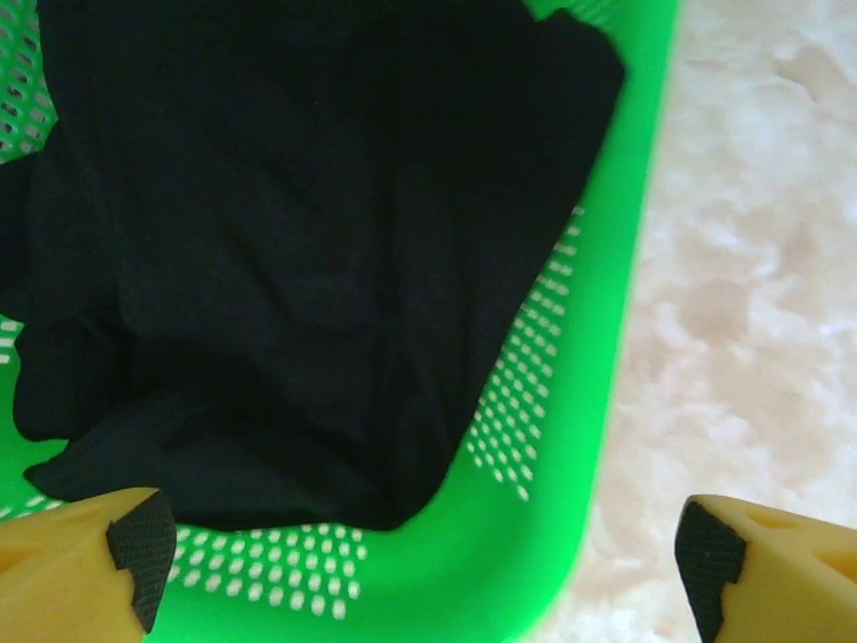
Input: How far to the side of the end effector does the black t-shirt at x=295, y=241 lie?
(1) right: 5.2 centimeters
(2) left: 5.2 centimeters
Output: (2)
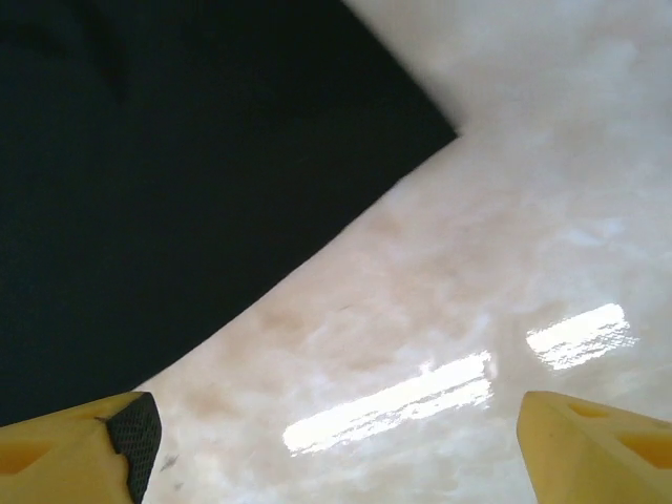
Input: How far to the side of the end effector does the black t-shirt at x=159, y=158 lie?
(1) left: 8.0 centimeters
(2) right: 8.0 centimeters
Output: (1)
